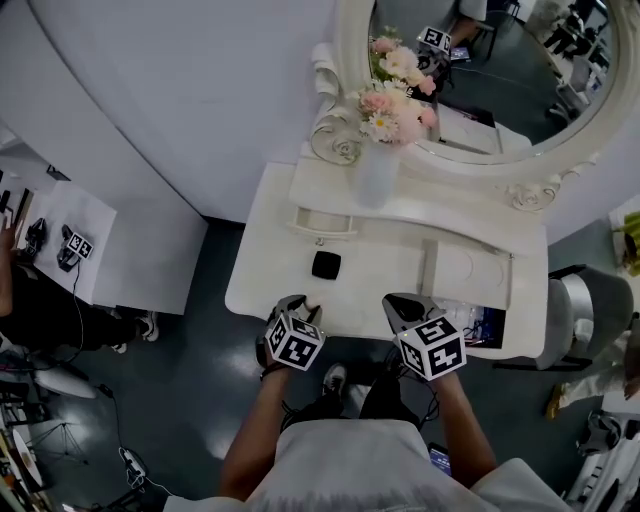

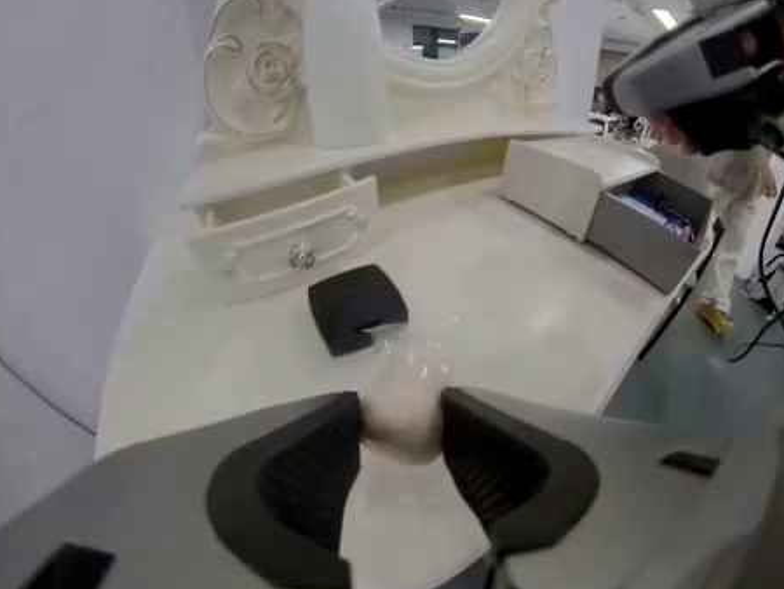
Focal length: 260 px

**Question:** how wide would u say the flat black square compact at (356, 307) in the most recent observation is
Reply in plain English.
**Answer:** My estimate is 0.064 meters.

